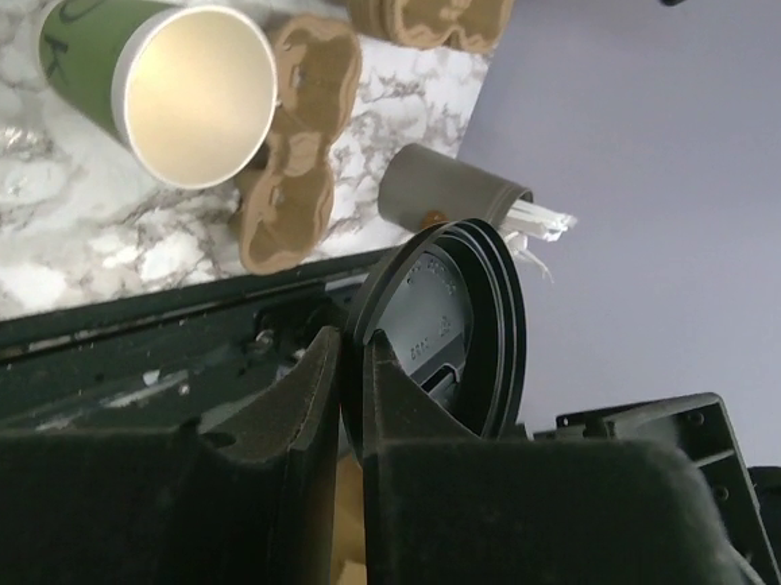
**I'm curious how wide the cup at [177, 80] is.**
Best guess: 2.8 in.

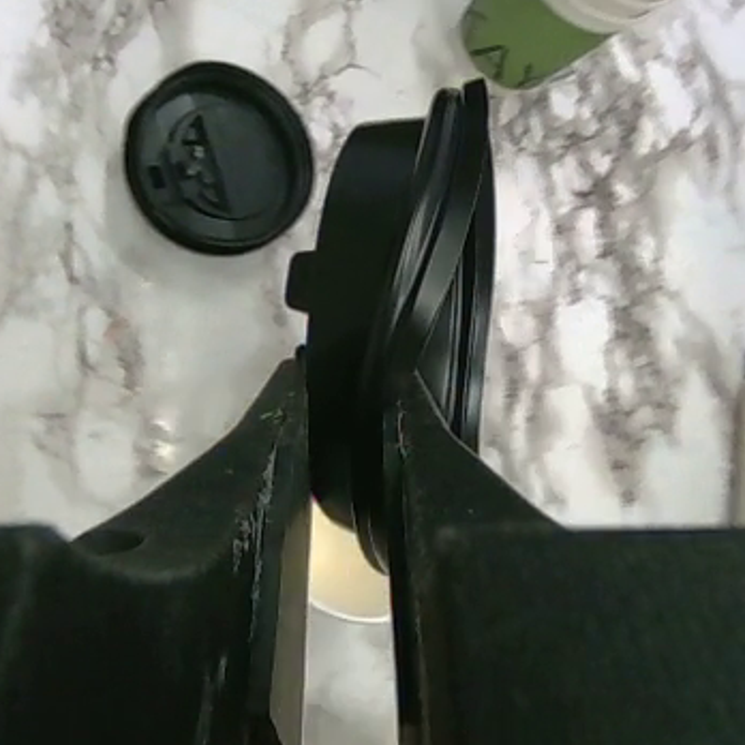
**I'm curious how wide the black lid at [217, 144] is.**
Best guess: 3.5 in.

